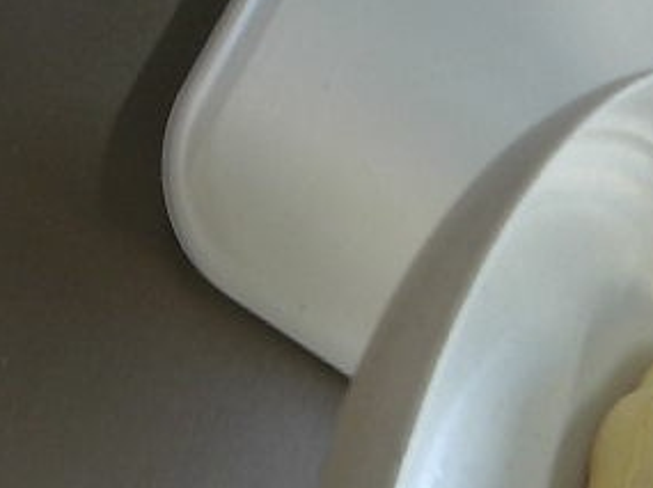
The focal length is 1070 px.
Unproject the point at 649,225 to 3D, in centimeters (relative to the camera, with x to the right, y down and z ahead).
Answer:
(6.7, -0.4, 23.0)

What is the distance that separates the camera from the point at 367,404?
0.15 metres

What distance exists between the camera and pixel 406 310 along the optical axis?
0.16m

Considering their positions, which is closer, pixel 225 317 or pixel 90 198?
pixel 90 198

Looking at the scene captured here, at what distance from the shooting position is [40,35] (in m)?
0.25

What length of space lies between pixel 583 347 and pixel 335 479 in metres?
0.09

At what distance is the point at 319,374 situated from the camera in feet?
0.98

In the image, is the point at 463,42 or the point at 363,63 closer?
the point at 363,63

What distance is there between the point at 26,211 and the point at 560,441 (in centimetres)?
12.9

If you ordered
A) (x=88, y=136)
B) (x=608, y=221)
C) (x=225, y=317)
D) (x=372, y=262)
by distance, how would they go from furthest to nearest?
1. (x=372, y=262)
2. (x=225, y=317)
3. (x=88, y=136)
4. (x=608, y=221)

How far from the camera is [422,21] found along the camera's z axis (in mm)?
309

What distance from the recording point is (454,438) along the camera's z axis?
0.630ft

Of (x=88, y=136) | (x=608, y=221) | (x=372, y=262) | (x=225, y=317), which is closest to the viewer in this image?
(x=608, y=221)

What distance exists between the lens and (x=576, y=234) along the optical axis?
21.3 centimetres

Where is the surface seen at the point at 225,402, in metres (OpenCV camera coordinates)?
(-0.027, 0.042, 0.283)

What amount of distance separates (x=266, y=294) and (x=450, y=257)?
4.80 inches

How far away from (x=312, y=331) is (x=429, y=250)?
0.397 feet

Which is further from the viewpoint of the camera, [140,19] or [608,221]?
[140,19]

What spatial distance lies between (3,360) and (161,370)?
42 millimetres

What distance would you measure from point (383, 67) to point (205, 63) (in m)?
0.06

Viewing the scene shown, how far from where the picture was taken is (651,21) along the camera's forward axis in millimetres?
367

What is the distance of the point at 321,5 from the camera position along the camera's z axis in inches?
11.32

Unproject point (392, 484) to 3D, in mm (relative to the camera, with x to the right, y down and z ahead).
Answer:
(8, 30, 138)
